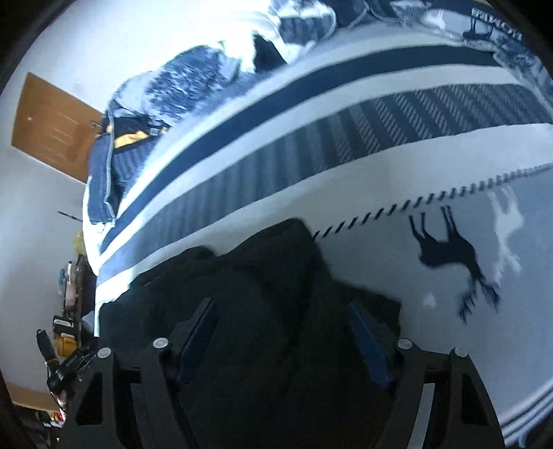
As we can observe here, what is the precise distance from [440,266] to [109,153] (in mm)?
1045

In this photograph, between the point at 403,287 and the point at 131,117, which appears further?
the point at 131,117

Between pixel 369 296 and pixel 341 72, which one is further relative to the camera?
pixel 341 72

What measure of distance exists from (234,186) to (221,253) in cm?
10.4

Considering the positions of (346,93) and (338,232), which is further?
(346,93)

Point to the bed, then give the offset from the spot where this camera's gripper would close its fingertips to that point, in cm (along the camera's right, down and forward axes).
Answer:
(397, 162), offset (12.4, -12.2, 6.1)

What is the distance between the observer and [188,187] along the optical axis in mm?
385

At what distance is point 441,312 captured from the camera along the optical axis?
0.439 ft

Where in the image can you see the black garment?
[263,276]

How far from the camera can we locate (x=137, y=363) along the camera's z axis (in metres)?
0.057

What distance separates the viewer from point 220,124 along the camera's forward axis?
0.411m

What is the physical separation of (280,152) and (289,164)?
35mm

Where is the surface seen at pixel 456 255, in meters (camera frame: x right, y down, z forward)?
(0.154, 0.010, 0.139)

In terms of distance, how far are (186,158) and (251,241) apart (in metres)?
0.346

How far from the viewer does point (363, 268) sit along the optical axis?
182 mm

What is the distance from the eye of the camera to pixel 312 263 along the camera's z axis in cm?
19.5

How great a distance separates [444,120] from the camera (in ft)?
0.553

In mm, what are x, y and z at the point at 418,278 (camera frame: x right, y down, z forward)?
(119, 30, 153)

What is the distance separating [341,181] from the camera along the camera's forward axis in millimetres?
219
